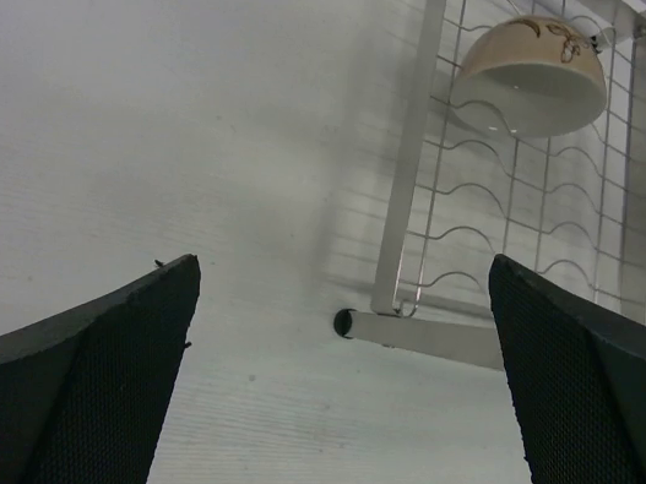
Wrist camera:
The real width of the cream-white bowl seen at <530, 80> is roughly 10 centimetres.
From the look of it, the cream-white bowl seen at <530, 80> is 36 centimetres from the camera.
From the rack seen at <559, 202> to the cream-white bowl seen at <530, 80> it is 14 centimetres.
